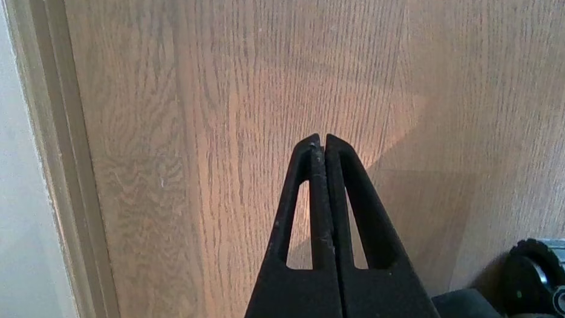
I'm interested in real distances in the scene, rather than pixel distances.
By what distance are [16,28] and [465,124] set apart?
1.601 ft

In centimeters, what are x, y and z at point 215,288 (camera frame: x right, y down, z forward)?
(-10.0, 19.4, 58.5)

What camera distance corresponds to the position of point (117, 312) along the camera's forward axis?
1.952 feet

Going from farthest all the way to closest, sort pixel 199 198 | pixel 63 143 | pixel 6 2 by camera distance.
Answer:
1. pixel 199 198
2. pixel 63 143
3. pixel 6 2

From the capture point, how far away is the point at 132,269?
1.866ft

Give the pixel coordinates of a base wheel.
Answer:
[561, 279]

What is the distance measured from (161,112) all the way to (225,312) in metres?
0.32

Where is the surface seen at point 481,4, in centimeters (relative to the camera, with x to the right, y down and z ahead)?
(21.5, -16.7, 42.7)

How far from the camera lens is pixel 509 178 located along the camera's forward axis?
0.51 metres

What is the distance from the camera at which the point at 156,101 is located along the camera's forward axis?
472 millimetres

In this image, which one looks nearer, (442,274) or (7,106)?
(7,106)

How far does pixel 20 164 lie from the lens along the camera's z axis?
39.3 cm

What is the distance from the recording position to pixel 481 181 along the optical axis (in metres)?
0.51

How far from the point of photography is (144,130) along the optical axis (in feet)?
1.60

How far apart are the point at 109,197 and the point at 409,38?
0.42 m

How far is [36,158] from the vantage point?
415 mm

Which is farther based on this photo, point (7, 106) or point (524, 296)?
point (524, 296)

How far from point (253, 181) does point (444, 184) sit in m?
0.25
